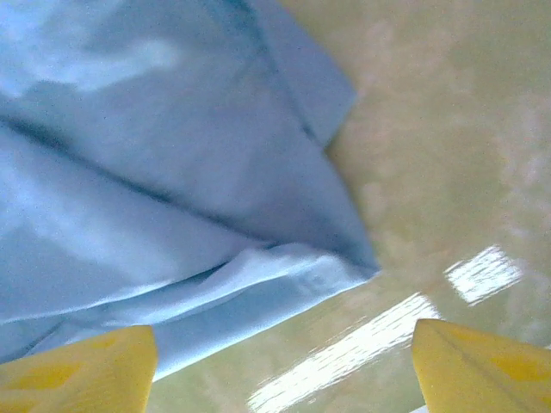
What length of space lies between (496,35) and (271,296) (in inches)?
7.53

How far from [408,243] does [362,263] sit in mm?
32

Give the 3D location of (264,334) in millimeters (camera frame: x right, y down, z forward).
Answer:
(-9, 87, 230)

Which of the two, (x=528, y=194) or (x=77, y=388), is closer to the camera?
(x=77, y=388)

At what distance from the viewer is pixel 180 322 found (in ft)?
0.742

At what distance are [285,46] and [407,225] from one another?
0.124 meters

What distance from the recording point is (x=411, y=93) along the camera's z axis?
19.0 centimetres

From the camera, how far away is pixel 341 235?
193mm

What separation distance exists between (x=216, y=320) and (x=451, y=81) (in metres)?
0.201

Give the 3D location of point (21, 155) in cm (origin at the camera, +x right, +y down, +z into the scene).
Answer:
(-17.6, -3.6, 22.8)

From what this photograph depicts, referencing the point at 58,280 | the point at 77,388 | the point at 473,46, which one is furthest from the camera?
the point at 58,280

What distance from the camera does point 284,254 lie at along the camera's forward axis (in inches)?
6.62

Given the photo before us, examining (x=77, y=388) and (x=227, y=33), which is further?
(x=227, y=33)

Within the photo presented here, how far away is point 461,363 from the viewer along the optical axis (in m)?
0.070

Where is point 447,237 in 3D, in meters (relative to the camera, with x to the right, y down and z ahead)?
(0.098, 0.017, 0.193)

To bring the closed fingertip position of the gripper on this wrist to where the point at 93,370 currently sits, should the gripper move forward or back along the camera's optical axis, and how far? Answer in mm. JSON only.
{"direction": "back", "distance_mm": 26}

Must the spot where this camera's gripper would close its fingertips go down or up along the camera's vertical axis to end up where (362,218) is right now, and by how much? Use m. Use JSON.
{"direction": "up", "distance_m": 0.029}

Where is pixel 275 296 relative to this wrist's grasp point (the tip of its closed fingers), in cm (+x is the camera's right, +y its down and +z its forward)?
(-0.3, 1.8, 11.2)

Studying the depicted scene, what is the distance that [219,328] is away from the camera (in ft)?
0.716

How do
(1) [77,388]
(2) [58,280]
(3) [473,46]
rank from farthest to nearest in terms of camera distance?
(2) [58,280] → (3) [473,46] → (1) [77,388]

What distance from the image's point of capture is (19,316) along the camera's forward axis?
26.0cm

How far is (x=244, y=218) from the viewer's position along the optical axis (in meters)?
0.207

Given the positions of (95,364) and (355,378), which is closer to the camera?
(95,364)

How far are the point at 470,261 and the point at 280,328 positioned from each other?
0.412 feet

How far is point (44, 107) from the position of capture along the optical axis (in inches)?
8.67

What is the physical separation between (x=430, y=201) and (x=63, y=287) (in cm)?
25.9

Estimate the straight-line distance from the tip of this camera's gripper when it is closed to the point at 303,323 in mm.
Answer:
136
